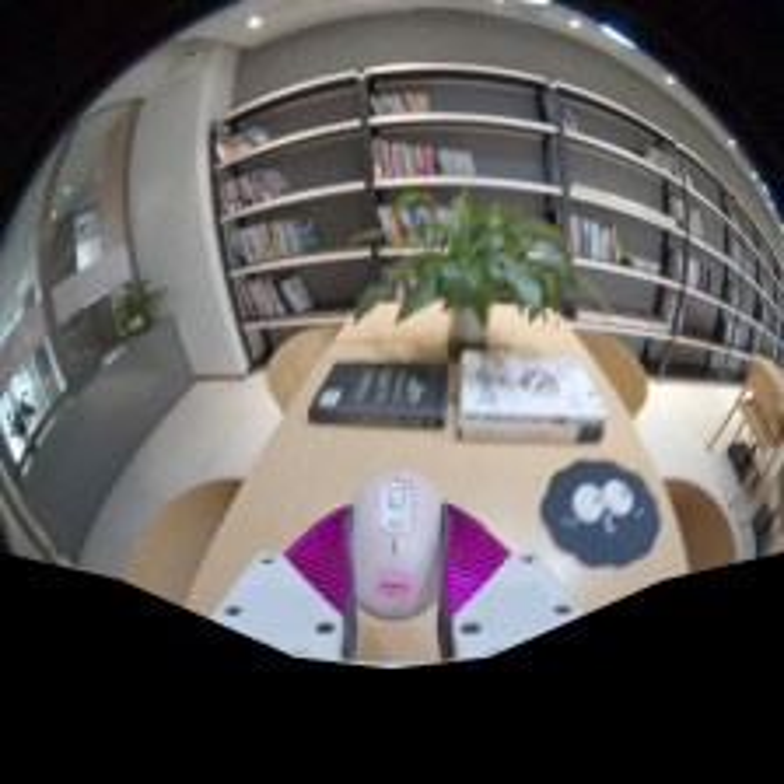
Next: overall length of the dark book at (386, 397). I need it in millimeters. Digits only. 236
